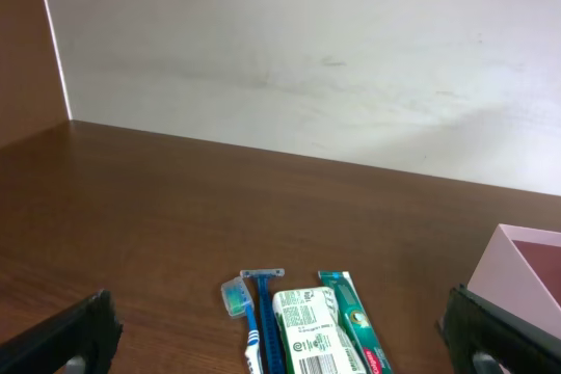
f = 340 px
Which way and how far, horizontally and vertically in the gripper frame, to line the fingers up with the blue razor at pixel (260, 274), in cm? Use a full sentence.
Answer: To line the gripper up with the blue razor at pixel (260, 274) in its own frame, it should move 2.2 cm to the left and 15.9 cm down.
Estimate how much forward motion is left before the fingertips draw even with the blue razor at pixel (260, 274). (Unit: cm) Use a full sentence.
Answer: The remaining forward travel before the fingers are even with the blue razor at pixel (260, 274) is 20.0 cm.
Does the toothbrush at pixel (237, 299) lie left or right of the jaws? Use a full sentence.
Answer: Compared with the jaws, the toothbrush at pixel (237, 299) is off to the left.
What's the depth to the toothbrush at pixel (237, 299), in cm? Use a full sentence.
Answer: Along the camera's viewing axis, the toothbrush at pixel (237, 299) is 31.2 cm out.
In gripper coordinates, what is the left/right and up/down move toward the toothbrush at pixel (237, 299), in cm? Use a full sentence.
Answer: The alignment correction needed for the toothbrush at pixel (237, 299) in the end effector's frame is 4.1 cm to the left and 15.8 cm down.
